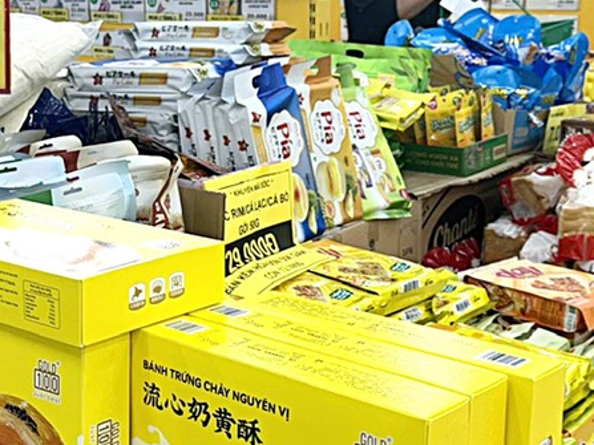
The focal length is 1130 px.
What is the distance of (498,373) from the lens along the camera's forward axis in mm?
1179

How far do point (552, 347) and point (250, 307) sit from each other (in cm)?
63

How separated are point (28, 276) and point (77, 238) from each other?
16 cm

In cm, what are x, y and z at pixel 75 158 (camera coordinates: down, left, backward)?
(-12, 41, -208)

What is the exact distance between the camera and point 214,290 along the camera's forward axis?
54.0 inches

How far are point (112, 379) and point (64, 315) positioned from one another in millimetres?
104

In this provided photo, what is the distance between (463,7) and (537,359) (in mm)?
3041

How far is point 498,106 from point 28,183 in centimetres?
214

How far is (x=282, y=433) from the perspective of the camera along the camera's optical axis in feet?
3.75

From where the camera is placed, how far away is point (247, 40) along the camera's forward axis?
107 inches

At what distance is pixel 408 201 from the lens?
2.92 m

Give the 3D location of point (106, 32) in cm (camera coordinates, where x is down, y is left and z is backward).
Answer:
(-54, 54, -315)

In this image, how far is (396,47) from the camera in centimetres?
386

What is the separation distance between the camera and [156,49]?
2.80 meters

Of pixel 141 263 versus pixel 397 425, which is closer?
pixel 397 425

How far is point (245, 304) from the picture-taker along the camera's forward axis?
1411mm

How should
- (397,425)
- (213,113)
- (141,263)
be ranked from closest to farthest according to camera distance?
1. (397,425)
2. (141,263)
3. (213,113)

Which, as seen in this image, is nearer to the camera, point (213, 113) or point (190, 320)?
point (190, 320)

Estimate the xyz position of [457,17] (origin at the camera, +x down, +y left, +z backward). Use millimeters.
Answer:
(-727, -567, -4034)

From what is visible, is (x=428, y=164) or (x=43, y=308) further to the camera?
(x=428, y=164)

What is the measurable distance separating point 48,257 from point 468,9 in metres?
3.04

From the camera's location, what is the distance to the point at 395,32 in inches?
160

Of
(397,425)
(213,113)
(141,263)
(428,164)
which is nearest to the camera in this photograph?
(397,425)
